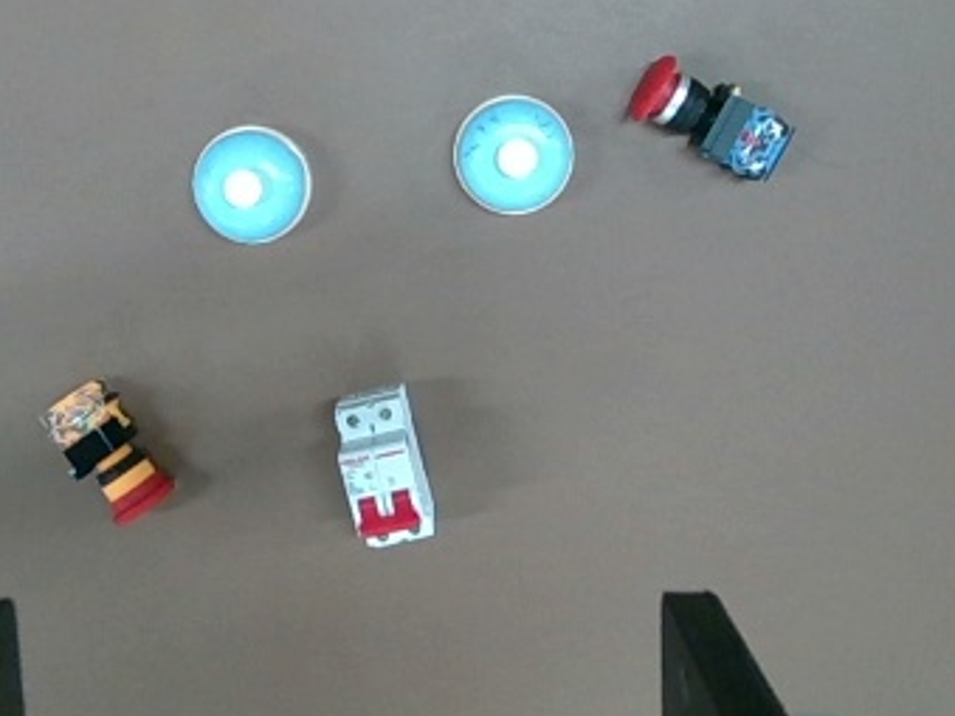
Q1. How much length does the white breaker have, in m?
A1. 0.079 metres

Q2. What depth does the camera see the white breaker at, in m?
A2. 0.548 metres

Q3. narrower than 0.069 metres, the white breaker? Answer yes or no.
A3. yes

